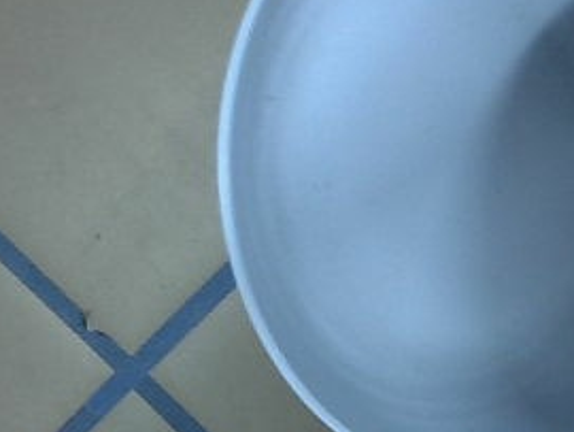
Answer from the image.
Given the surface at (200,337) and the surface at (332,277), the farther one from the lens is the surface at (200,337).
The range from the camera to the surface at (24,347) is forty-three centimetres.
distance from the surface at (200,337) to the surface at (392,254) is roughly ten centimetres
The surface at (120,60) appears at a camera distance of thirty-nine centimetres.
